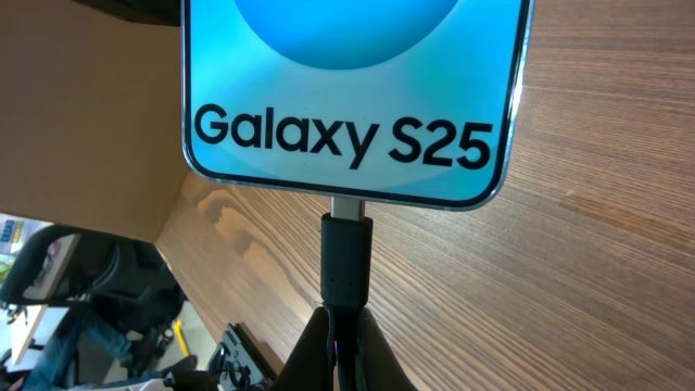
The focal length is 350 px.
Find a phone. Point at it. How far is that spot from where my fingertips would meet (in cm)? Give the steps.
Where the fingertips would meet: pixel (343, 324), depth ≈ 9.5 cm
Phone: pixel (348, 98), depth ≈ 6.8 cm
Ahead = object depth − fingertip depth = 6.8 − 9.5 = -2.7 cm
Right of the fingertips ≈ 0.1 cm
Down from the fingertips ≈ -5.3 cm
Distance = √(ahead² + right² + down²) = √((-2.7)² + 0.1² + (-5.3)²) = 5.9 cm
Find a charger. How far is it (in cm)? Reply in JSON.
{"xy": [346, 261], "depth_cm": 8.8}
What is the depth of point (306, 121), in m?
0.070
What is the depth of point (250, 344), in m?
0.520
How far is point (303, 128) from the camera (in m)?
0.070
